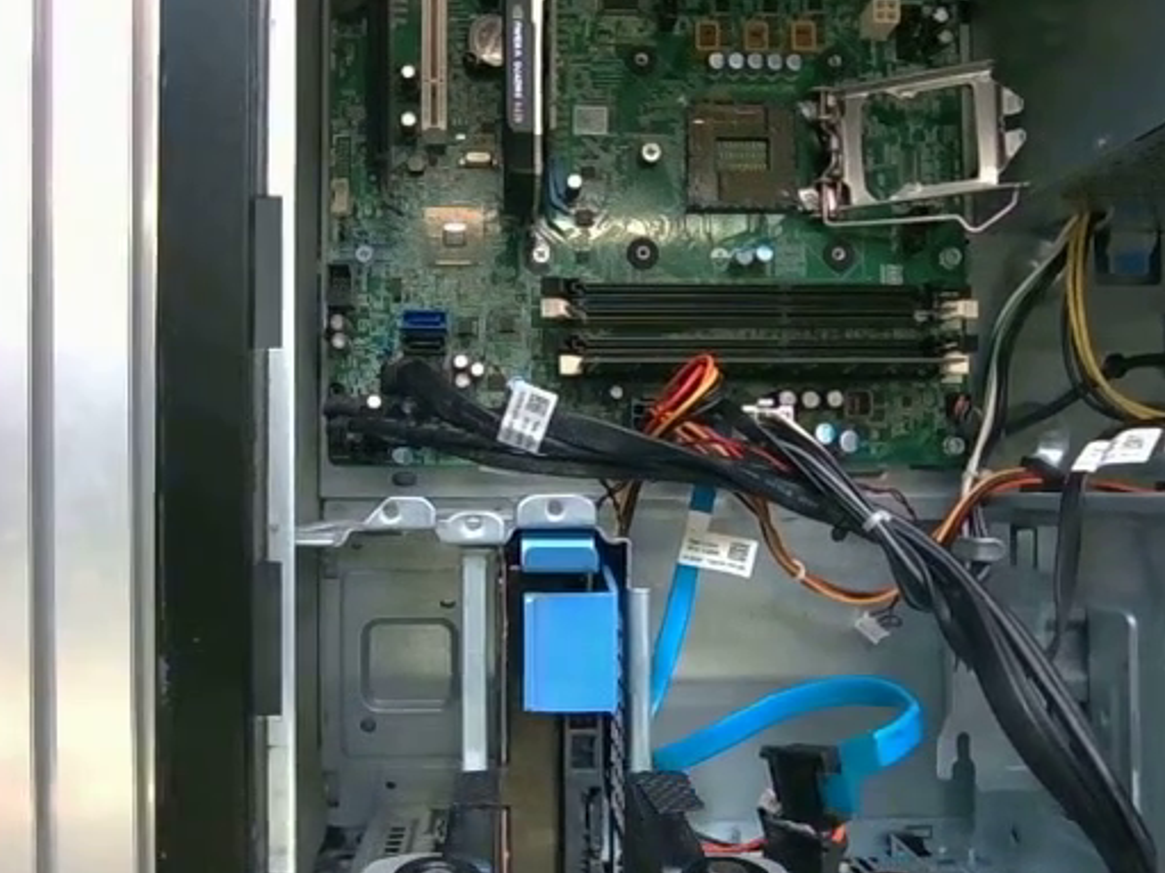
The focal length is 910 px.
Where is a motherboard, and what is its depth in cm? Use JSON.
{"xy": [696, 135], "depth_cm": 34.3}
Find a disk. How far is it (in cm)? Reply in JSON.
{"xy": [573, 650], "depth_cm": 19.9}
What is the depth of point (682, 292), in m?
0.335
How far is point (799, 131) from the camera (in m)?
0.344
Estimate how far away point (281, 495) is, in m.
0.188
